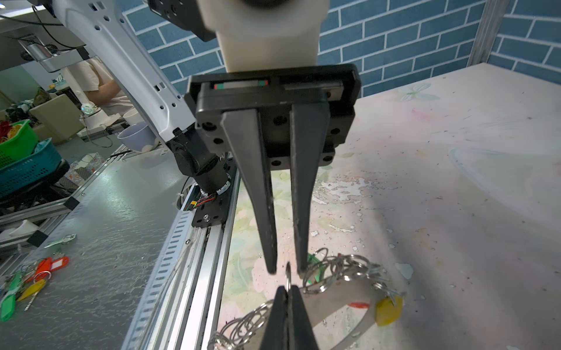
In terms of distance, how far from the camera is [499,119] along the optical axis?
15.36 inches

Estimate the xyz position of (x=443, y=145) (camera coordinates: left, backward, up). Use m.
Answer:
(-0.302, -0.380, 0.069)

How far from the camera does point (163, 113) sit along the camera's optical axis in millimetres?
305

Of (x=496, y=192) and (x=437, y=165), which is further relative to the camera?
(x=437, y=165)

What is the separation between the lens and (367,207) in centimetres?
32.6

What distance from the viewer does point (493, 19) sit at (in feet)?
1.729

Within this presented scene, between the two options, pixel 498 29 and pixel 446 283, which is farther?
pixel 498 29

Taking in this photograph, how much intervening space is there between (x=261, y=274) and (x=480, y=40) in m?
0.826

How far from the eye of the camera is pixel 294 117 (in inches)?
3.60

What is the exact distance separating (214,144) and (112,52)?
0.281 m

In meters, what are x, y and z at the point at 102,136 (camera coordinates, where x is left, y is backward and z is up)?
(0.944, -1.017, 0.226)

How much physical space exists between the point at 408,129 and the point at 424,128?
0.098 feet

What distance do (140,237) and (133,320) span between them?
0.164 meters

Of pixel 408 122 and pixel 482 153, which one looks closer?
pixel 482 153

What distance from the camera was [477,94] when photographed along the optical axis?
465mm

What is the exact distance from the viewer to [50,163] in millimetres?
1005

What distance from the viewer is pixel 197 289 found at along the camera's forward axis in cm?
30.2
